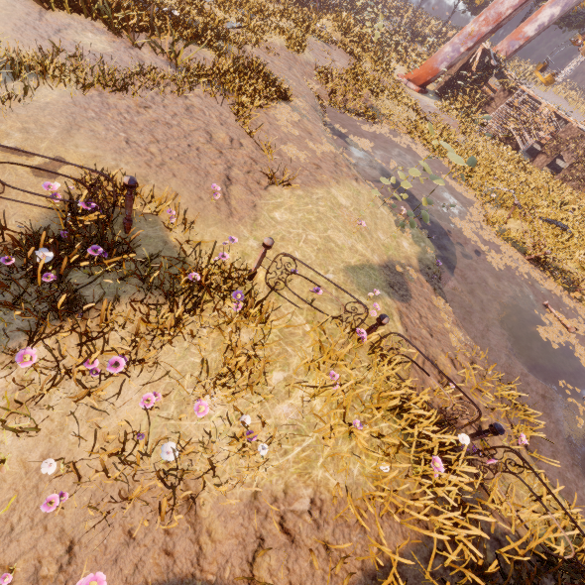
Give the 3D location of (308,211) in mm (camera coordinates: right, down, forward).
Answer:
(359, -1824, 7150)

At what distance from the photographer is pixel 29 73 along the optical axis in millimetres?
6027

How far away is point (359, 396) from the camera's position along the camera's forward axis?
4034mm

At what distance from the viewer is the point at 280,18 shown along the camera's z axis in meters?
17.3

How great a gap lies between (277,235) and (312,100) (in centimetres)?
908

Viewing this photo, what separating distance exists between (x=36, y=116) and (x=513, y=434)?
10347mm

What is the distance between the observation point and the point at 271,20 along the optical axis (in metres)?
15.9

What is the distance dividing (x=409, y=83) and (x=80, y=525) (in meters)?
28.6

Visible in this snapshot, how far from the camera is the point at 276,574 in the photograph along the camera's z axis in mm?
2808

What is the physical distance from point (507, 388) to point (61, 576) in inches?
316

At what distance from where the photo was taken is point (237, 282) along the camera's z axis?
4460mm

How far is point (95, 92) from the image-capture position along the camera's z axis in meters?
6.56

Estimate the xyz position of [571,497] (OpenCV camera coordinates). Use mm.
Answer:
(5095, 3744, 5989)

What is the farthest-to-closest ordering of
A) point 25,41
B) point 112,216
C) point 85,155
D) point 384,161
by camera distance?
point 384,161 > point 25,41 > point 85,155 > point 112,216

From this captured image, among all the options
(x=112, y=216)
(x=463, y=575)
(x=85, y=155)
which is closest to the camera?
(x=463, y=575)

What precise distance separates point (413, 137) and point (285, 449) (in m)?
17.7

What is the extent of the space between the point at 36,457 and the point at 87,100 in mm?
6681

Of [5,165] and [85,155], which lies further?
[85,155]

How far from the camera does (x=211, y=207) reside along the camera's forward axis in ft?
19.3

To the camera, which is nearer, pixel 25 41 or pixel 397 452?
pixel 397 452

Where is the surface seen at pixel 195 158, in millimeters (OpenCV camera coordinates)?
(-2043, -2827, 6589)

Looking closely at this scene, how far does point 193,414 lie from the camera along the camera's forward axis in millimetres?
3525

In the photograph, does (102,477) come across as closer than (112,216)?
Yes
